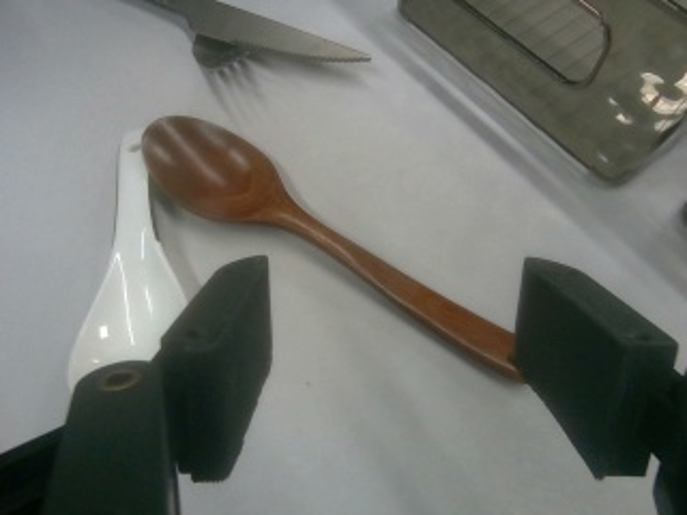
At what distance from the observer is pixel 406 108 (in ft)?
0.73

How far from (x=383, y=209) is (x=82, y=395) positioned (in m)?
0.15

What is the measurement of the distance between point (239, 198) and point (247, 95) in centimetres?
7.0

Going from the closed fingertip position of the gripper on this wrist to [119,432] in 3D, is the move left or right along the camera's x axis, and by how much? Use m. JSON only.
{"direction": "left", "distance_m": 0.038}

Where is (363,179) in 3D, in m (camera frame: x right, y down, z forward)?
(0.009, -0.035, 0.207)

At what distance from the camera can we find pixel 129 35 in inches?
9.96

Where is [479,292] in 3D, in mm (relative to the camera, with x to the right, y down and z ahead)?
(54, 14, 183)

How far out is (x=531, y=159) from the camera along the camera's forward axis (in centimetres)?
20.7

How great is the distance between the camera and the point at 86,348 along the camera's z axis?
167mm

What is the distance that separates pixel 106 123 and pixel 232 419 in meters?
0.20

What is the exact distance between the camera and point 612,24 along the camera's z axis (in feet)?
0.50

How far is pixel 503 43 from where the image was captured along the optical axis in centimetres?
19.9

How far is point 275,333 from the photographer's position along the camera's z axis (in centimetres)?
18.0

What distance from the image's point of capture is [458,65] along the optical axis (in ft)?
0.76

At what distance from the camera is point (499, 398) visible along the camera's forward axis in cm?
16.6

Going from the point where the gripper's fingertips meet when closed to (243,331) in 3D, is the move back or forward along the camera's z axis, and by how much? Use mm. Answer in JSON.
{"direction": "back", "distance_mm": 31}

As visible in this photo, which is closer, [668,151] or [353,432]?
[353,432]

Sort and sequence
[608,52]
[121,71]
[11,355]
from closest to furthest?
[608,52]
[11,355]
[121,71]

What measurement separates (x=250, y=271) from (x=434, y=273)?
10.9cm

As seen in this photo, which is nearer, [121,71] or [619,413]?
[619,413]

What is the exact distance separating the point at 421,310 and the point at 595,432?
9.9 centimetres

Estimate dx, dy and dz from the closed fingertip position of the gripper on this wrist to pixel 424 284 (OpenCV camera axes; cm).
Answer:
(2.1, 0.4, 7.3)

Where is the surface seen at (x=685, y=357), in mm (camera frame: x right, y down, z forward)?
(126, 37, 168)

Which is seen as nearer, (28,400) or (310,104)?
(28,400)

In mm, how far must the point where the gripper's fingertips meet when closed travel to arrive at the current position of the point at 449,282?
79

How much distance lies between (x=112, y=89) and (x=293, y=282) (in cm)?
14.5

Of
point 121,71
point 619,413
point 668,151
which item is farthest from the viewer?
point 121,71
